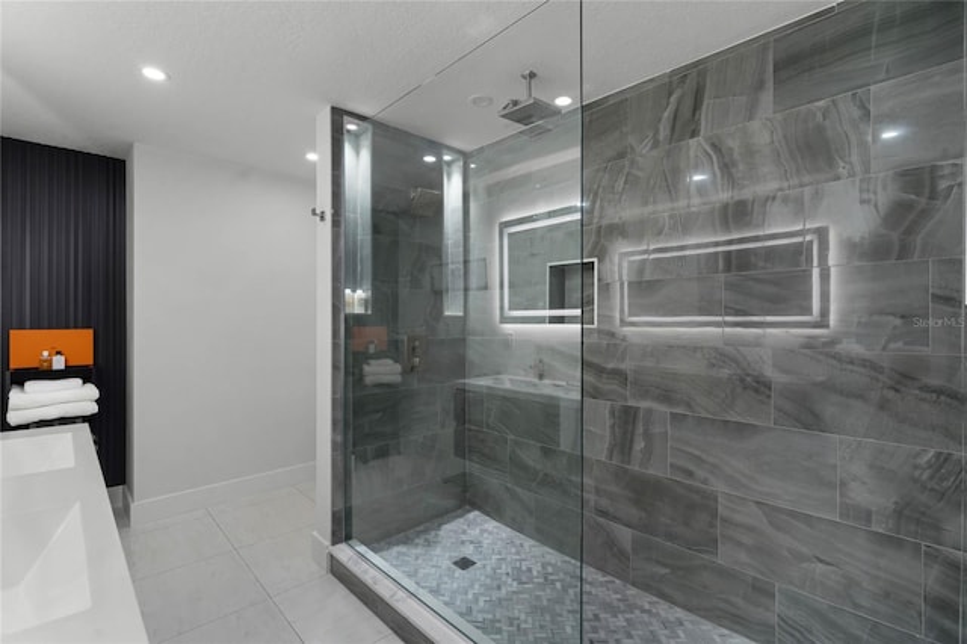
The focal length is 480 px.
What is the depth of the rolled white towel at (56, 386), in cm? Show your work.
Endpoints: (22, 387), (83, 383)
Actual span ≈ 35.8 cm
Apparent span = √((83 − 22)² + (387 − 383)²) = 61 px
Depth = focal length × actual span ÷ apparent span = 480 × 35.8 ÷ 61 = 281.7 cm
